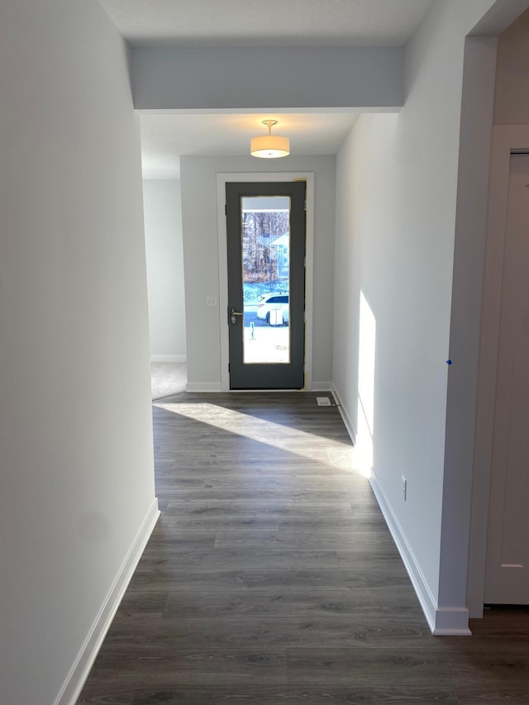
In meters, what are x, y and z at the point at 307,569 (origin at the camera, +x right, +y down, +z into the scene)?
(0.21, 1.05, 2.53)

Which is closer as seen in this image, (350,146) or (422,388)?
(422,388)

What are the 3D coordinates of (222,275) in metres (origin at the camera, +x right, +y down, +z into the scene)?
(-0.45, -0.83, 5.67)

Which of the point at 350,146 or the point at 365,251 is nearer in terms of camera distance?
the point at 365,251

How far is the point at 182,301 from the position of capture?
24.4ft

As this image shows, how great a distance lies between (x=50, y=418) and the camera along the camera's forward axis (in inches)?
64.4

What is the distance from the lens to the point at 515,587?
7.22 ft

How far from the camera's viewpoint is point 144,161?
230 inches

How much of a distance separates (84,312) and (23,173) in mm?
585

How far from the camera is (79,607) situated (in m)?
1.87

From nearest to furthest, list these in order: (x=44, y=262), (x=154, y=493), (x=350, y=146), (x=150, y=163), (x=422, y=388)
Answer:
(x=44, y=262) → (x=422, y=388) → (x=154, y=493) → (x=350, y=146) → (x=150, y=163)

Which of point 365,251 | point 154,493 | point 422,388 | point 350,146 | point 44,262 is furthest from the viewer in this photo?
point 350,146

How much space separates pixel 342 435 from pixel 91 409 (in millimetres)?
2832

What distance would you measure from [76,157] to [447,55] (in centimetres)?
142

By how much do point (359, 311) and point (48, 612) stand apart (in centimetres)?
297

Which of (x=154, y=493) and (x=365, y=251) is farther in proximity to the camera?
(x=365, y=251)

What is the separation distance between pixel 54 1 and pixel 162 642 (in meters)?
2.31

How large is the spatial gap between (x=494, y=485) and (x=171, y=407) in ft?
12.2

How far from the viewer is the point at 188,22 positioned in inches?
89.7

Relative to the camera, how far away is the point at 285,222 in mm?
5605

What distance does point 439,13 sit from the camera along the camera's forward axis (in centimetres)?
207

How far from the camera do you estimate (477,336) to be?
1940 millimetres

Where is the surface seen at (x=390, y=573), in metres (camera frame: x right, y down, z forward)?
(0.60, 1.05, 2.50)
